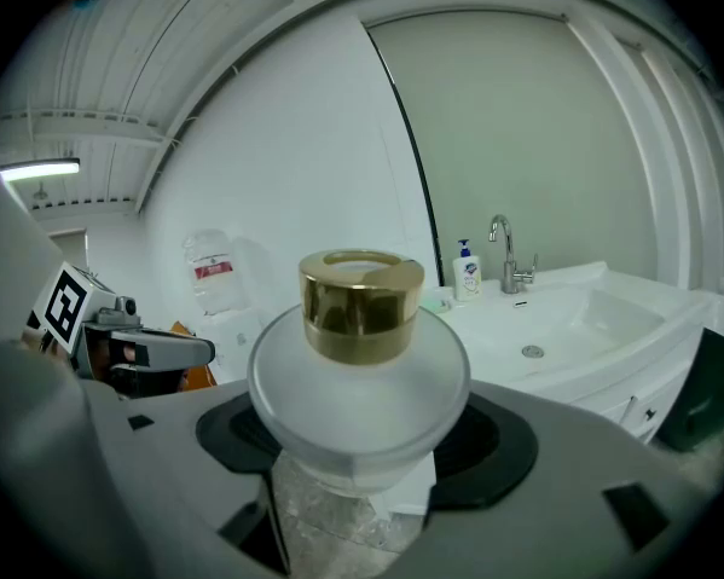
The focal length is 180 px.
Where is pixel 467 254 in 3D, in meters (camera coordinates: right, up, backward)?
(0.347, 0.115, -0.550)

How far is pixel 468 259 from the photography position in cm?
54.0

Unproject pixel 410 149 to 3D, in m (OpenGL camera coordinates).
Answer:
(0.187, 0.535, -0.583)

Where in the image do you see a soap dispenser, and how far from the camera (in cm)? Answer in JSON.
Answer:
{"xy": [464, 272], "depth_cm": 54.9}

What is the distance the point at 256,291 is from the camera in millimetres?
1023

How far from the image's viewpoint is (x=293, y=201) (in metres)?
0.80

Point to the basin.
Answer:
[552, 329]

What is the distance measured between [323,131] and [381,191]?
431mm

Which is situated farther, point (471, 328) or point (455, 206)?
point (455, 206)

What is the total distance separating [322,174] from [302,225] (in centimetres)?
25.0

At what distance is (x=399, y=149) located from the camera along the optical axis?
59.5 centimetres

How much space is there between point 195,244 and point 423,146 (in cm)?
127.2

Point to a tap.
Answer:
[505, 256]

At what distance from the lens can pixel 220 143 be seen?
0.90 metres

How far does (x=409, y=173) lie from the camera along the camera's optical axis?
608 millimetres

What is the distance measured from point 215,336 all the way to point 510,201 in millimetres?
1544

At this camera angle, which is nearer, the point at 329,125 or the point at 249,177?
the point at 329,125

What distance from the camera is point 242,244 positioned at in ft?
3.24

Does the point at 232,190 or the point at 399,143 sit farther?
the point at 232,190

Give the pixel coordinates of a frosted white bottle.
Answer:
[359,383]

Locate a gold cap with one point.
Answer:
(362, 290)

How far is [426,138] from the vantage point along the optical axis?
26.27 inches
